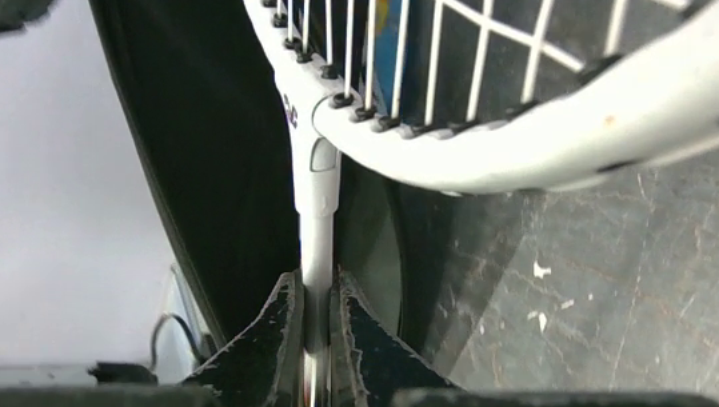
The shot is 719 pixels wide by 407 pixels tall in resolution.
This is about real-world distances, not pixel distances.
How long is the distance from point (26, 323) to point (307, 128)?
901mm

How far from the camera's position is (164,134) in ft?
1.02

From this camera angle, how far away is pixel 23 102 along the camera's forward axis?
26.88 inches

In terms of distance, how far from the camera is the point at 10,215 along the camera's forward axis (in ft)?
2.45

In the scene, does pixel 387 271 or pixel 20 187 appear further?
pixel 20 187

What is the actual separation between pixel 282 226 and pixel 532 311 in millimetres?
154

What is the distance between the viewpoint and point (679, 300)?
9.24 inches

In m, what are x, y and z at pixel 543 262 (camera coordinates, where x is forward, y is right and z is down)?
(0.292, 0.091, 0.029)

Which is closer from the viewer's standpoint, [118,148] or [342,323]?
[342,323]

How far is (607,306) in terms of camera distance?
26.1 cm

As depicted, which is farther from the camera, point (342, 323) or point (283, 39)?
point (283, 39)

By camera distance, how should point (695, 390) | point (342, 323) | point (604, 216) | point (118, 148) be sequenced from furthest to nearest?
point (118, 148)
point (604, 216)
point (695, 390)
point (342, 323)

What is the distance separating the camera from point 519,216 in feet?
1.01

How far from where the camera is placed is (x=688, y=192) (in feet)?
0.78

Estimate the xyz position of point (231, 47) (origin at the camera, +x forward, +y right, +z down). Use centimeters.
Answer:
(32.5, -7.3, -8.8)

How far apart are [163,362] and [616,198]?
0.80m

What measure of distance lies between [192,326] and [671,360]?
65.3 centimetres

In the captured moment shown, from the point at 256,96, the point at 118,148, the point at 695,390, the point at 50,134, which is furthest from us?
the point at 118,148

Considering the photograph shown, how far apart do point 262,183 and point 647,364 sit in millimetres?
220

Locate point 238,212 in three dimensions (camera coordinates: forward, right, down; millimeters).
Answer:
(340, -73, 6)

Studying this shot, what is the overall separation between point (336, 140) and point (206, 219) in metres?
0.24

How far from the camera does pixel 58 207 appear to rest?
2.528 feet

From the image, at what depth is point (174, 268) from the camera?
90.0 cm
